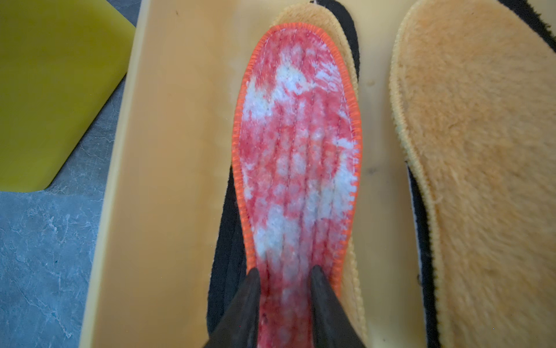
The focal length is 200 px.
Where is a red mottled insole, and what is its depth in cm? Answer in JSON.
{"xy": [298, 144], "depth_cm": 9.9}
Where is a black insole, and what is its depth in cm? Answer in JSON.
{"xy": [227, 247], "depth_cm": 11.8}
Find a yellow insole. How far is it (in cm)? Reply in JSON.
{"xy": [341, 51], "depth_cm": 11.4}
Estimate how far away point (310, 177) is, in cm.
9.4
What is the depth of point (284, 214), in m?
0.092
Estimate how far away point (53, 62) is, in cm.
16.6
